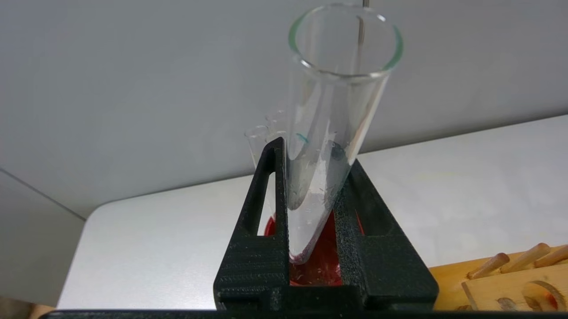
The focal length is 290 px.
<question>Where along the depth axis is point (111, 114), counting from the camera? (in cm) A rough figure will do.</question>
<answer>29</answer>
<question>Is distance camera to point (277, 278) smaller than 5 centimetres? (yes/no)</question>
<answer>no</answer>
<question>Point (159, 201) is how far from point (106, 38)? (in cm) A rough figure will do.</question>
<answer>23</answer>
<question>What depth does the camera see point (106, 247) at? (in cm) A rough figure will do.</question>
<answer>37</answer>
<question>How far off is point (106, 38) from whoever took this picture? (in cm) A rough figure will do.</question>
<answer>23</answer>
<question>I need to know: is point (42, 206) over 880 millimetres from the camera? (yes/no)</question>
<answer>no</answer>
